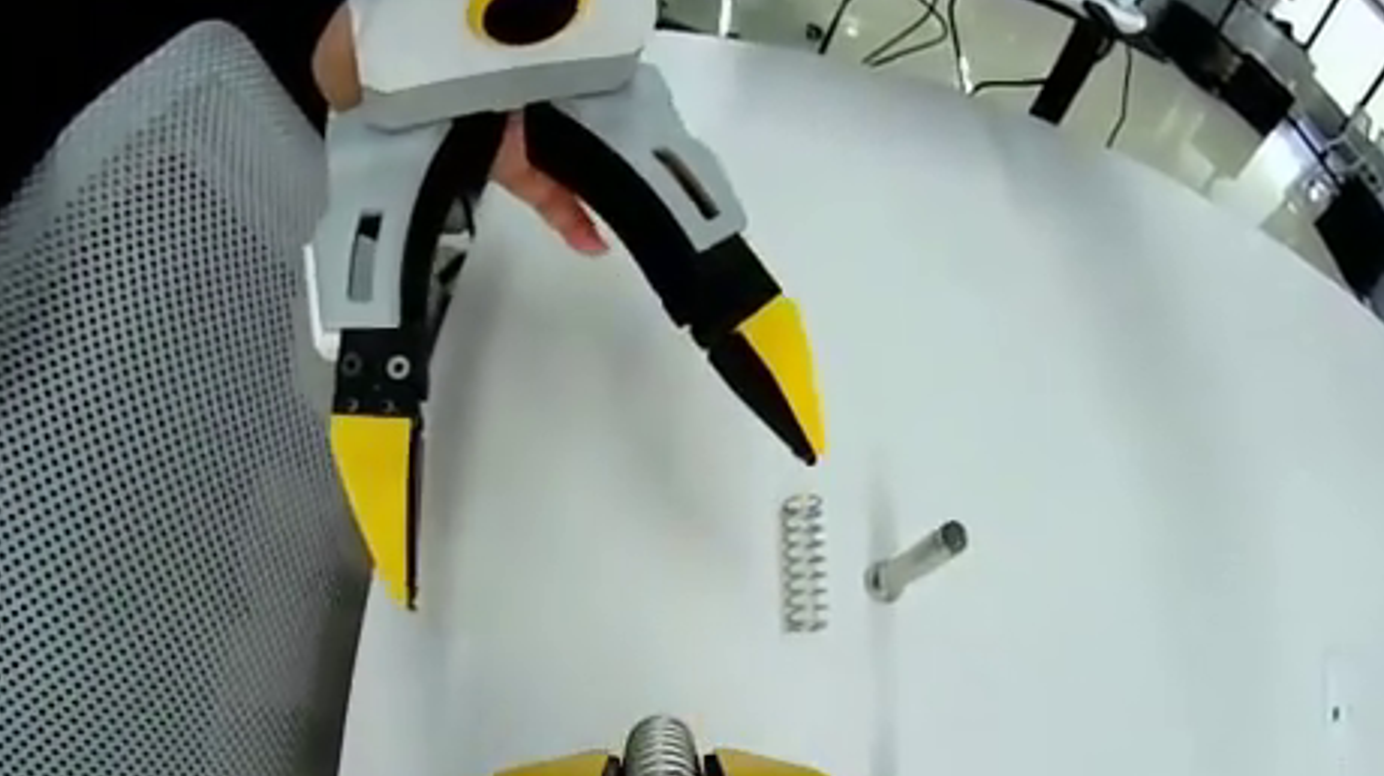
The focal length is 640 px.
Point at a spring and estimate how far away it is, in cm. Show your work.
Position in the image: (804, 536)
Endpoints: (803, 497), (803, 630)
Size in pixels = 630 - 497 = 133 px
Real size ≈ 5.2 cm
Distance = focal length × real size / size in pixels = 640 × 5.2 / 133 = 25.0 cm
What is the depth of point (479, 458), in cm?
25.3
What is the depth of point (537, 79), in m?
0.142
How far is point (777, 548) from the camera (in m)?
0.244
